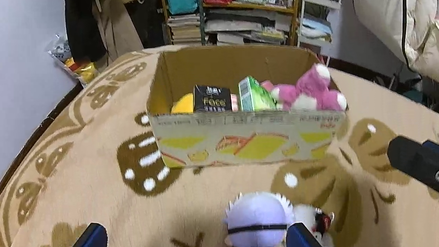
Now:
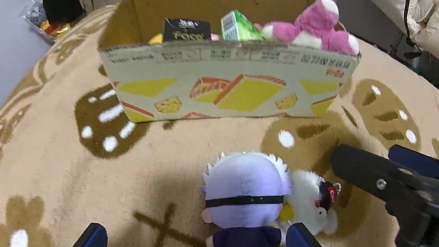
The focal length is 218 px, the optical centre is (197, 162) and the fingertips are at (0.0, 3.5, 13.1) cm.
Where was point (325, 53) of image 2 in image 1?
[318, 112]
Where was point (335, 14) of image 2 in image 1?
[327, 78]
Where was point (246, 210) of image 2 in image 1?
[258, 235]
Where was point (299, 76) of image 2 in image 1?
[299, 131]
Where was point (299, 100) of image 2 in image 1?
[300, 148]
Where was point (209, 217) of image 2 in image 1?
[230, 241]
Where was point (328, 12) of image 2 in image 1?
[321, 78]
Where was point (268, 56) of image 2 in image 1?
[274, 119]
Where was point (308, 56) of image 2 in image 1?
[304, 116]
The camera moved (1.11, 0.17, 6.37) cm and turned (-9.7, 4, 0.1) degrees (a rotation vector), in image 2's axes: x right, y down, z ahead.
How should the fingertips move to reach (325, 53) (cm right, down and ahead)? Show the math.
Match in image 1: (318, 112)
Lens distortion: too large to triangulate
Depth ≈ 14.6 cm
Right of the camera ≈ 11.0 cm
Down from the camera ≈ -9.4 cm
Offset = (right, down, depth) - fingertips = (11.0, -9.4, 14.6) - (0.0, 3.5, 13.1) = (11.0, -12.9, 1.5) cm
If I closed now, would that point be between the fingertips? no
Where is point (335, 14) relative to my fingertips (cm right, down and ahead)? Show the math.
Match in image 1: (327, 78)
Lens distortion: too large to triangulate
Depth ≈ 13.1 cm
Right of the camera ≈ 12.4 cm
Down from the camera ≈ -13.3 cm
Offset = (right, down, depth) - fingertips = (12.4, -13.3, 13.1) - (0.0, 3.5, 13.1) = (12.4, -16.8, 0.0) cm
If I closed now, would that point be between the fingertips? no
